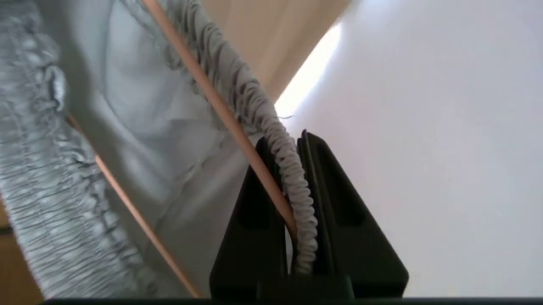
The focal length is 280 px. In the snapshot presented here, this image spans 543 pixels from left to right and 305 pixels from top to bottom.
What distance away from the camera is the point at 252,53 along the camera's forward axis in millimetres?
1178
